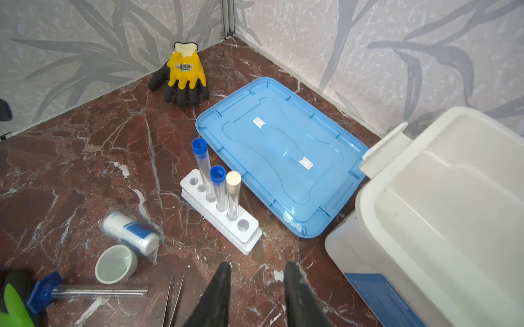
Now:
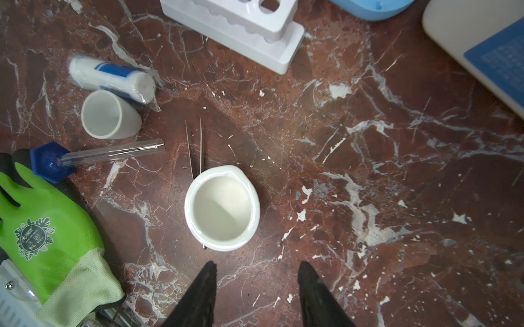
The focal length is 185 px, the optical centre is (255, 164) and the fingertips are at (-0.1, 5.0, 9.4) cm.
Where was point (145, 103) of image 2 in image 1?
[147, 255]
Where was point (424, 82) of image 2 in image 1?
[328, 282]
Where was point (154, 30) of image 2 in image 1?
[171, 203]
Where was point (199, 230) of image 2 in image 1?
out of view
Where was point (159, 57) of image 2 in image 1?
[168, 221]
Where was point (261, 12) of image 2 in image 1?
[238, 229]
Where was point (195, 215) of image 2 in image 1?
out of view
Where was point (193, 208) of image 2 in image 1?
out of view
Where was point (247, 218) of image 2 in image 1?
out of view
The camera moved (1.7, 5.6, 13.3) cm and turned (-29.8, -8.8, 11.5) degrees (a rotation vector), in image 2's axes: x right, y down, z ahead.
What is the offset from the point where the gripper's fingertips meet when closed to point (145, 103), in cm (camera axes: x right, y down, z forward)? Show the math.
Same point in image 1: (147, 255)
Lens distortion: small, but non-square pixels can throw off triangulation
Depth ≈ 20.0 cm
Right of the camera ≈ -11.8 cm
Down from the camera ≈ -6.2 cm
From the fingertips = (right, down, depth) − fingertips = (-11.8, -6.2, 20.0) − (-0.1, 5.0, 9.4) = (-11.7, -11.2, 10.6) cm
If I closed now, would that point be between the fingertips? no
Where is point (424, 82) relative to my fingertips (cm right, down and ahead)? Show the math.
Same point in image 1: (328, 282)
Lens distortion: small, but non-square pixels can throw off triangulation
Depth ≈ 17.4 cm
Right of the camera ≈ 16.0 cm
Down from the camera ≈ -7.3 cm
From the fingertips = (right, down, depth) − fingertips = (16.0, -7.3, 17.4) − (-0.1, 5.0, 9.4) = (16.1, -12.3, 8.0) cm
If I closed now, would that point be between the fingertips? no
